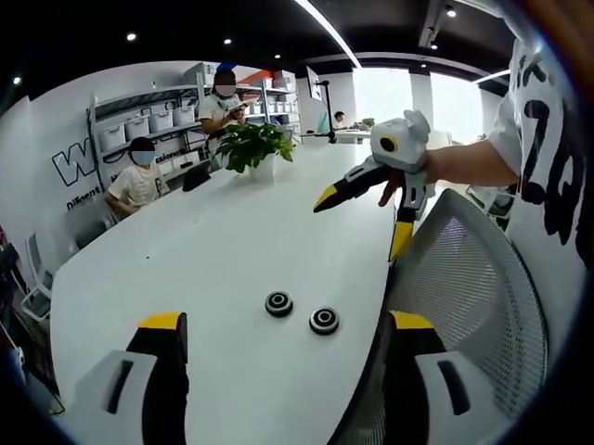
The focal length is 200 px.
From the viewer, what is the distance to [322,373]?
0.20m

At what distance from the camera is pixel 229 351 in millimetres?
237

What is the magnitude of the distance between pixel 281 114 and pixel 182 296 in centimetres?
400.0

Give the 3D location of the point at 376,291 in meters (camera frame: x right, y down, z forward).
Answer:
(0.141, 0.112, 0.306)

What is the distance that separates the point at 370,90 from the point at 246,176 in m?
4.75

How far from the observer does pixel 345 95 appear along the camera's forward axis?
4.15 metres

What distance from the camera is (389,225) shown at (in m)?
0.47

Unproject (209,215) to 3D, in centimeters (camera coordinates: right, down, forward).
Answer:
(-30.7, -4.0, 66.2)

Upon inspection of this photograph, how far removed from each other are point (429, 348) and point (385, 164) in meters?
0.25

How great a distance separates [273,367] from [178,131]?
111.47 inches

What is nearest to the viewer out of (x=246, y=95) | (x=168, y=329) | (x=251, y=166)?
(x=168, y=329)

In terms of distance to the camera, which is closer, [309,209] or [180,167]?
[309,209]

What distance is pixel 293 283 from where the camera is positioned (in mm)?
350

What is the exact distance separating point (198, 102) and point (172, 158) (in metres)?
0.87

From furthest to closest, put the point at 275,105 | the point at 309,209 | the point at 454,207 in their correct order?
the point at 275,105 > the point at 309,209 > the point at 454,207

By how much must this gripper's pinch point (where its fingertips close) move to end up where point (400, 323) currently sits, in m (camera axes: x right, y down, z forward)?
(0.052, -0.008, -0.032)

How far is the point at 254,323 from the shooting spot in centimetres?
28.2

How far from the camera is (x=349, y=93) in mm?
4089

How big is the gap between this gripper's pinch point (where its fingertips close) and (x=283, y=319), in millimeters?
190

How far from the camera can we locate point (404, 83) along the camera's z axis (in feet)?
10.98

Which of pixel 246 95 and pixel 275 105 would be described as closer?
pixel 246 95

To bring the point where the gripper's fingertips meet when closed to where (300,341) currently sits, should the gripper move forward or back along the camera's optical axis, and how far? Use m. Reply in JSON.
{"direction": "forward", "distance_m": 0.131}

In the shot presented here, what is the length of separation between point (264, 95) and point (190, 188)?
289.6 centimetres

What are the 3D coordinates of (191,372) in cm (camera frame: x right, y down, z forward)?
(-15.2, 21.5, 20.0)

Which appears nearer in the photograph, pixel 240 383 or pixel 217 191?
pixel 240 383

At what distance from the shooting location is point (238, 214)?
63.0 cm

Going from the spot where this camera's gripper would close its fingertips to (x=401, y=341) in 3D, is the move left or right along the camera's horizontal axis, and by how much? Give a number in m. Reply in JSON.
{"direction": "right", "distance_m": 0.046}
